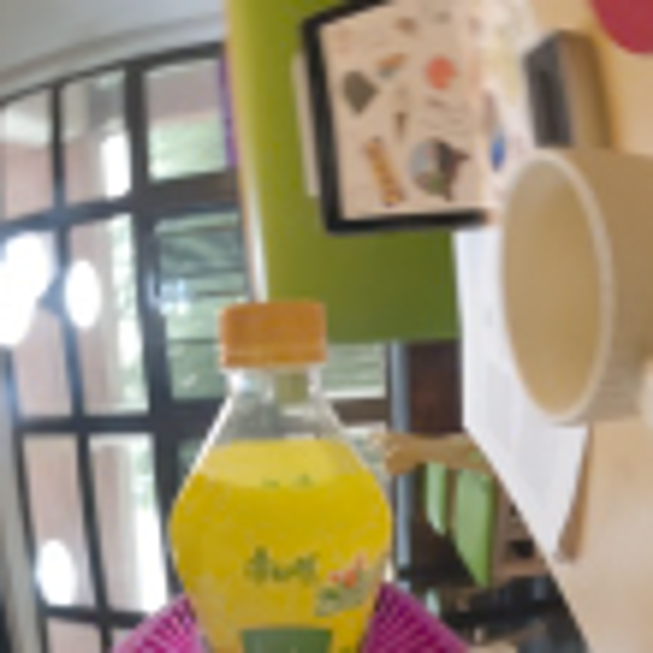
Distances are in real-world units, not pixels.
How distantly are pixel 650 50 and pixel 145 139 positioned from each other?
309.5cm

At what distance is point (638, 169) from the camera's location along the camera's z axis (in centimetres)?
12.5

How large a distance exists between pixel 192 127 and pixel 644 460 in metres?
3.036

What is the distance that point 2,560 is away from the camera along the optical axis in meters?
2.668

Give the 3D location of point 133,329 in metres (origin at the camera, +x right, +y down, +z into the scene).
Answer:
(-1.128, 0.002, 2.907)

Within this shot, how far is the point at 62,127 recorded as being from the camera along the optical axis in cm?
281.2

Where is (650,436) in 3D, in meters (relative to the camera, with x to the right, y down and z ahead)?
(0.145, 0.044, 0.193)

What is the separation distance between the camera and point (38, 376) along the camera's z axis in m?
2.907

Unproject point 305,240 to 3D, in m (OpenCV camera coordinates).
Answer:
(-0.041, -0.179, 1.065)

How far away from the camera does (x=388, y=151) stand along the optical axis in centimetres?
47.3

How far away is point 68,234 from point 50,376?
2.948 ft

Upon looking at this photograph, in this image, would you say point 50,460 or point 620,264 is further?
point 50,460

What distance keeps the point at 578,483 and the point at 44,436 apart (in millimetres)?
3333

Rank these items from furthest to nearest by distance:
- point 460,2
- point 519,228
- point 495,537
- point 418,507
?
point 418,507 → point 495,537 → point 460,2 → point 519,228

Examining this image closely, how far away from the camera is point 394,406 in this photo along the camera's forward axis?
2.830 metres

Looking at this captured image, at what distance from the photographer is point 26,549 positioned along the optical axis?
275.6 centimetres

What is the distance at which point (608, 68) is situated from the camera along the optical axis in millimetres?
188

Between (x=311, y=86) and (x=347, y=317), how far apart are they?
0.634m

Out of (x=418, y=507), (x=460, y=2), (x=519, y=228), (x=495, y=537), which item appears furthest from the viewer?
(x=418, y=507)

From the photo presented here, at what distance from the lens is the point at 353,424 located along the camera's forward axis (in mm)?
2957

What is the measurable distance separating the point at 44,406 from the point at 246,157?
260.7cm

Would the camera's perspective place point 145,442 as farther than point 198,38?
Yes
